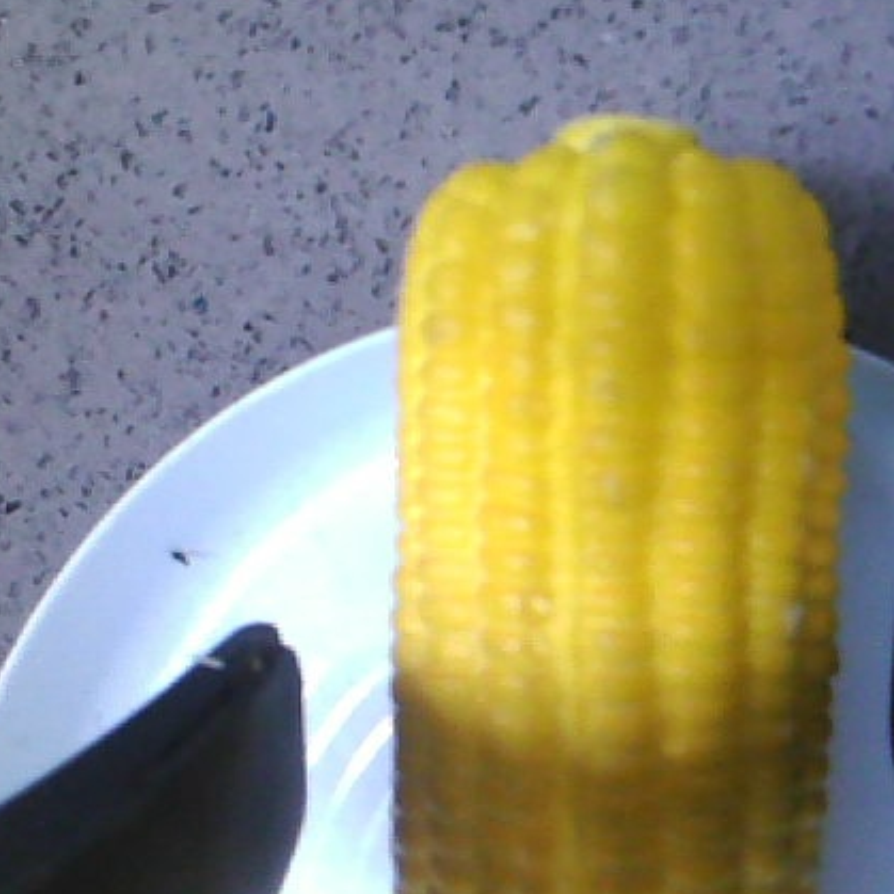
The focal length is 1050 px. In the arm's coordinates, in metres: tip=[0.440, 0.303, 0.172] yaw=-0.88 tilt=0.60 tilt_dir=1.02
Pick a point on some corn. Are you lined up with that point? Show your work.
Corn: pixel (624, 536)
Where the gripper would land if lowered straight down: (611, 692)
Gap right in the image: about 0.006 m
Gap up in the image: about 0.016 m
Image right, in the arm's axes = (cos(yaw), sin(yaw)) = (cos(-0.88), sin(-0.88)) = (0.637, -0.771)
Image up, in the arm's axes = (-sin(yaw), cos(yaw)) = (0.771, 0.637)
Move = gap right * image right + gap up * image up = 0.006 * (0.637, -0.771) + 0.016 * (0.771, 0.637) = (0.016, 0.006) m
New position = tip + move = (0.440, 0.303) + (0.016, 0.006) = (0.456, 0.309) m
Length of the move = sqrt(0.016^2 + 0.006^2) = 0.017 m
Lined up (within 0.02 m)? 0.017 < 0.02, so yes
